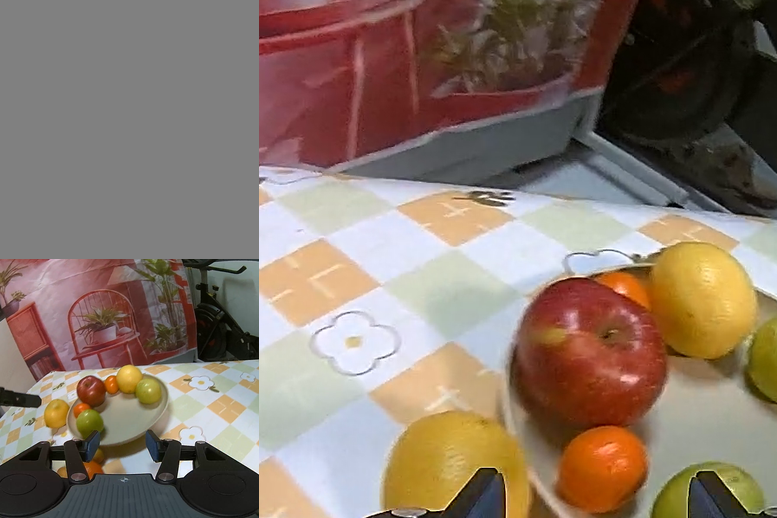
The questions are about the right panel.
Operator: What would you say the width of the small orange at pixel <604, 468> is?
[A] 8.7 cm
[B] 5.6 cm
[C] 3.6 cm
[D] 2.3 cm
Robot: C
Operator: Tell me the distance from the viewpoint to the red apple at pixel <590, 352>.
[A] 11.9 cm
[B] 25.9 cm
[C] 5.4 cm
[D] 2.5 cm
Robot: B
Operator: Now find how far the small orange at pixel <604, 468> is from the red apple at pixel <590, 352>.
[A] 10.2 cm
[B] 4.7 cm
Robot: B
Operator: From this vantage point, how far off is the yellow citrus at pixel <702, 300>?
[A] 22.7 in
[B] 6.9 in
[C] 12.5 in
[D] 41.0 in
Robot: C
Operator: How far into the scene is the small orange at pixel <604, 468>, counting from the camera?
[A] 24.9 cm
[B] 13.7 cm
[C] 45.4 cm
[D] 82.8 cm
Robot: A
